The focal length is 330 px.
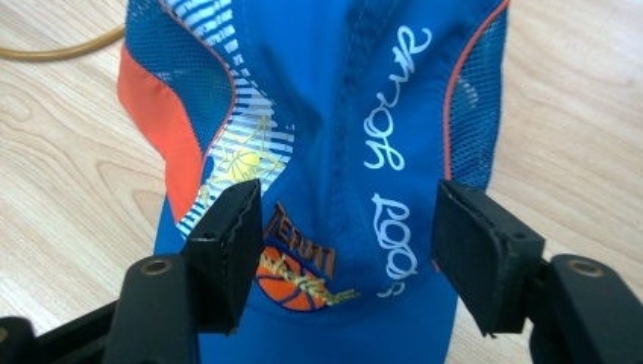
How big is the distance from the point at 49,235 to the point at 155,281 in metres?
0.164

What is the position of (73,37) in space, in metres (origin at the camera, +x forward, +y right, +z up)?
(0.207, -0.157, 0.092)

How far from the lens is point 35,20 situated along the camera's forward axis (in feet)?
0.689

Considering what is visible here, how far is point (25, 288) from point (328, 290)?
0.162 m

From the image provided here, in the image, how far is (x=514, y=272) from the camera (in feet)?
0.220

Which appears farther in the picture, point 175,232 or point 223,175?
point 175,232

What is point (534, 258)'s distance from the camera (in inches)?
2.62

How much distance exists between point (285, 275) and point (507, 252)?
0.081 m

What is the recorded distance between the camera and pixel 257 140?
13.0 cm

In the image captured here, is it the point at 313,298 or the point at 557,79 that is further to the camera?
the point at 557,79

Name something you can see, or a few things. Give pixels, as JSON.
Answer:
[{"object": "cap", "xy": [334, 137]}]

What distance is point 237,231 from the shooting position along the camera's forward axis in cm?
7.4

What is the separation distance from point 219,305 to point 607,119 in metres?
0.238

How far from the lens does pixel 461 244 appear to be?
83 mm

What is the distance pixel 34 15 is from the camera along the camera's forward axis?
211 millimetres

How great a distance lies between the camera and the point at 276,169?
5.00 inches

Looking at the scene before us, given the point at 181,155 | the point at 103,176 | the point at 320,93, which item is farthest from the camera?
the point at 103,176

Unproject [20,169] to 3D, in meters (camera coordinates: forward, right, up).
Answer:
(0.185, -0.170, 0.007)
